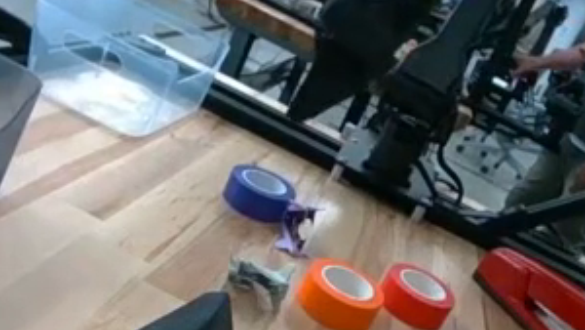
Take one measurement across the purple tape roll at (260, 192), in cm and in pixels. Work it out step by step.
Physical size ≈ 5.7 cm
Edges: (229, 179), (287, 208)
Apparent size = √((287 − 229)² + (208 − 179)²) = 65 px
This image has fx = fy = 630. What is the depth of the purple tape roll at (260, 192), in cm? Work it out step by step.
Depth = focal length × physical size / apparent size = 630 × 5.7 / 65 = 55.2 cm
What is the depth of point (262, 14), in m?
1.59
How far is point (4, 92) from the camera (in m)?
0.42
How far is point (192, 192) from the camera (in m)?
0.55
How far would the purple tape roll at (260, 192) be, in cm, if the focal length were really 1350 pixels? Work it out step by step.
Depth = focal length × physical size / apparent size = 1350 × 5.7 / 65 = 118.4 cm
